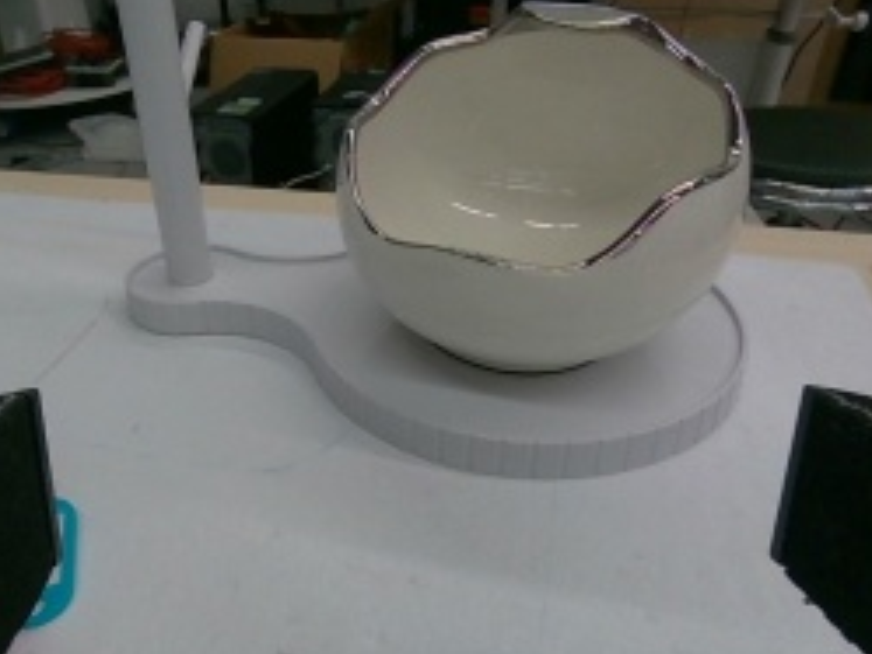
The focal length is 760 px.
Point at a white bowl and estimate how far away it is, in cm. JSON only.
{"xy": [548, 159], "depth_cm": 29.5}
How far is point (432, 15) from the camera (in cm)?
230.3
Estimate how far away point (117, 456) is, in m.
0.263
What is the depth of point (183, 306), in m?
0.321
